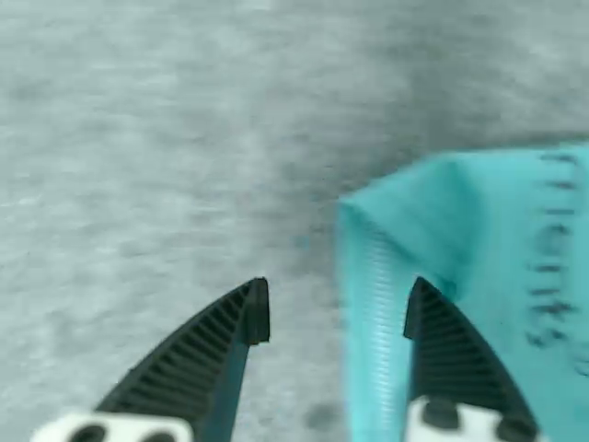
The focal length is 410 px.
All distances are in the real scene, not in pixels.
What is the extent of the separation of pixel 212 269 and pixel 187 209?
0.026 metres

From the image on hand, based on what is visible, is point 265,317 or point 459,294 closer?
point 265,317

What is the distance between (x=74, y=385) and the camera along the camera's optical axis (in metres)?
0.172

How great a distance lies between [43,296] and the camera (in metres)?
0.172

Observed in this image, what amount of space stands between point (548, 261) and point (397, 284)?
5.1 cm

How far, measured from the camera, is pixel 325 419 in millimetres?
163

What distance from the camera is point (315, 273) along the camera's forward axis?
16.2cm

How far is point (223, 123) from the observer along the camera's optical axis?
6.39 inches

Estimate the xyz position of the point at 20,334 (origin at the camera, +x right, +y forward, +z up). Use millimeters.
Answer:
(-113, 174, -47)

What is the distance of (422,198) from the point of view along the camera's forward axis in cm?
14.7

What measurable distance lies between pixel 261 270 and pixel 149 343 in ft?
0.180

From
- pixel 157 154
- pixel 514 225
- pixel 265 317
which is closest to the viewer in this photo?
pixel 265 317

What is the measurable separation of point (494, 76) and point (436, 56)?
0.87 inches

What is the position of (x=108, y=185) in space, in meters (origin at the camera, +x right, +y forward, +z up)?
(-0.074, 0.168, 0.015)

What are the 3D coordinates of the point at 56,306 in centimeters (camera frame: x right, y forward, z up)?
(-9.7, 17.2, -3.4)

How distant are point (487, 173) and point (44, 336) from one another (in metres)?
0.184

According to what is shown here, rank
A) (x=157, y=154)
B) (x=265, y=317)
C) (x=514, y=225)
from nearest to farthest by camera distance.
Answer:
(x=265, y=317), (x=514, y=225), (x=157, y=154)

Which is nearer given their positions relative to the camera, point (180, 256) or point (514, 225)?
point (514, 225)

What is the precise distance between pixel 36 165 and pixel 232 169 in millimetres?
82

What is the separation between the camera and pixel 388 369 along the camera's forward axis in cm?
15.8

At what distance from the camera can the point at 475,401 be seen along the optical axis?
0.262ft

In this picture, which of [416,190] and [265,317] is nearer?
[265,317]

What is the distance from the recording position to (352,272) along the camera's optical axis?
0.159 m
